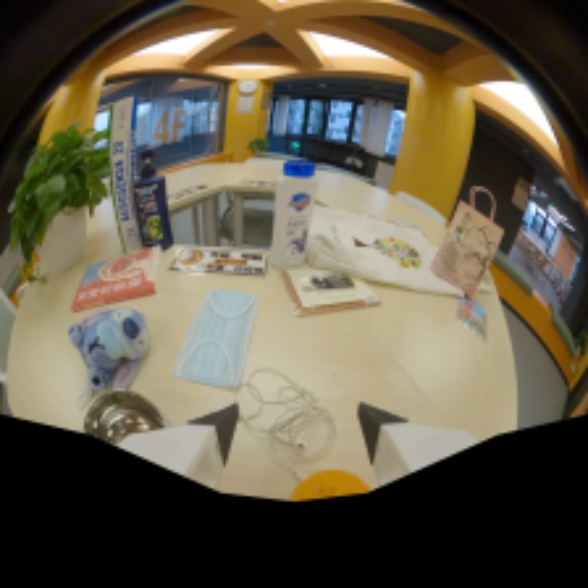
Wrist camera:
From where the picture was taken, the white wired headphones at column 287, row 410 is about 0.24 m away.
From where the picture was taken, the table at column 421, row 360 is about 0.31 m away.
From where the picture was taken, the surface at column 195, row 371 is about 0.26 m away.
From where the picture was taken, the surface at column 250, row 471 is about 0.18 m away.
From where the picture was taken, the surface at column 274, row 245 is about 0.42 m away.
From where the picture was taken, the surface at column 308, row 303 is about 0.37 m away.
